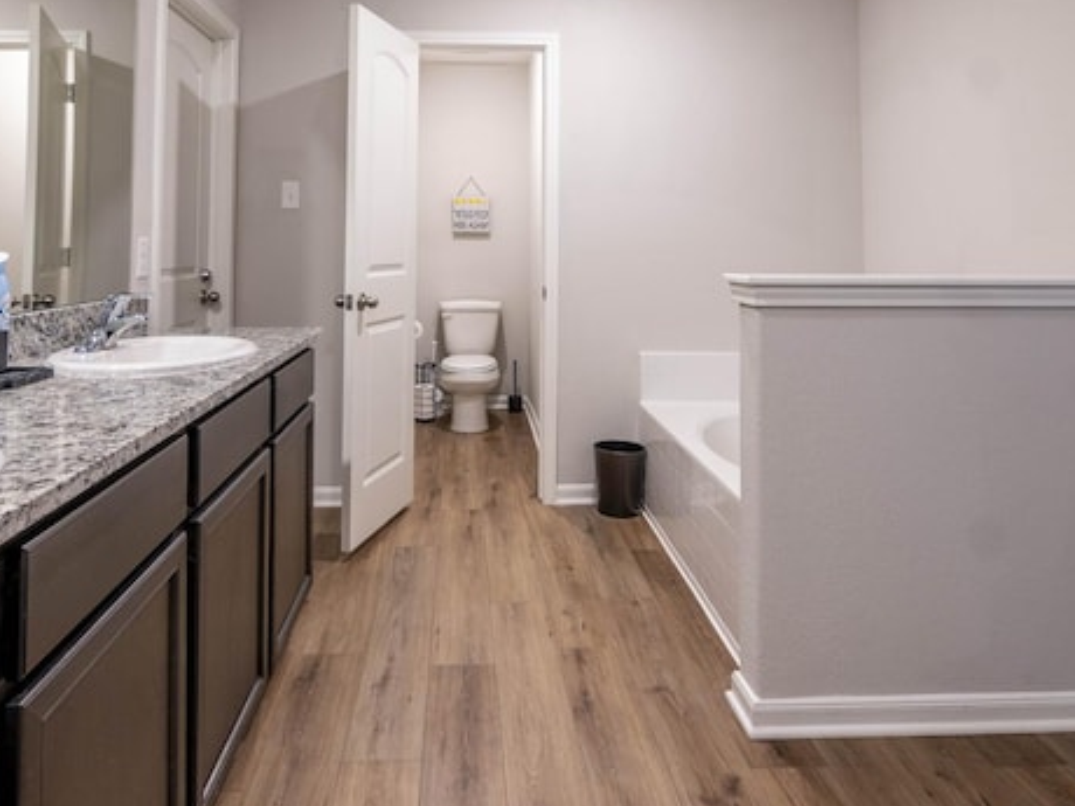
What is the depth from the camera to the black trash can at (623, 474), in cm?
293.6
